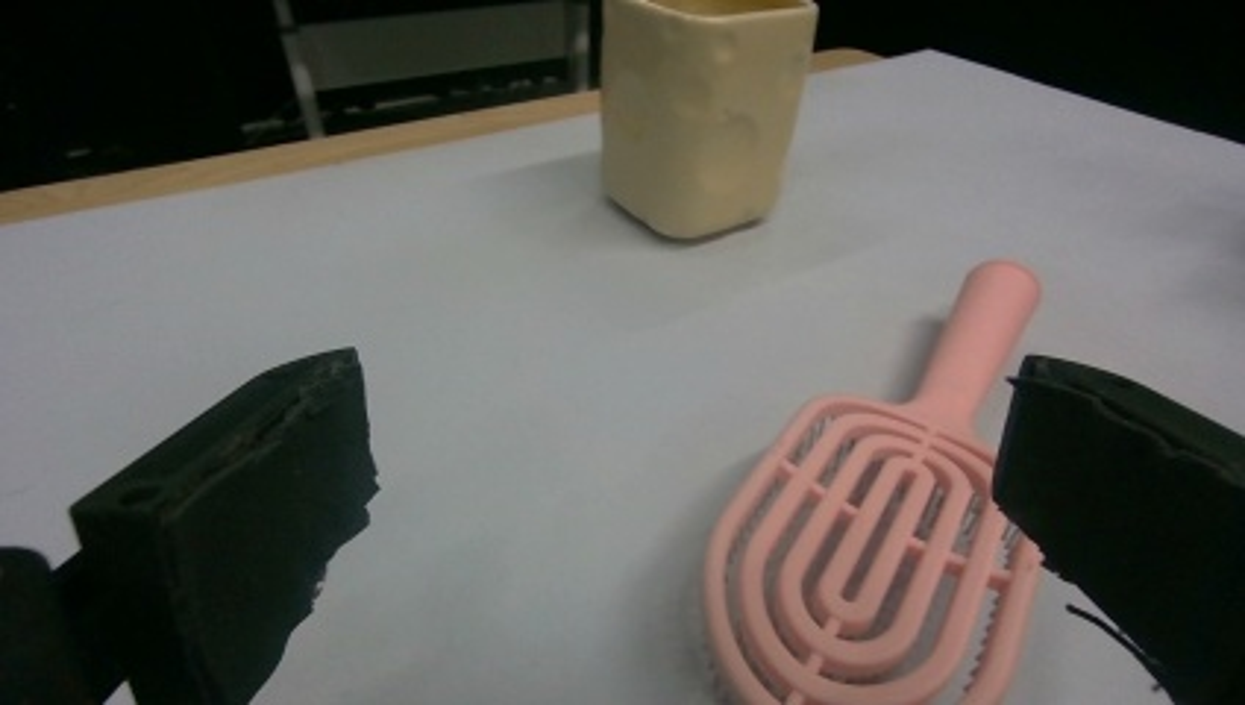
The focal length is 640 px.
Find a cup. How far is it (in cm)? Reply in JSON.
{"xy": [709, 113], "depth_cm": 28.9}
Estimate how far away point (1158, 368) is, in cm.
27.8
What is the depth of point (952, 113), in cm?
51.4
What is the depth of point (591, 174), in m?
0.401
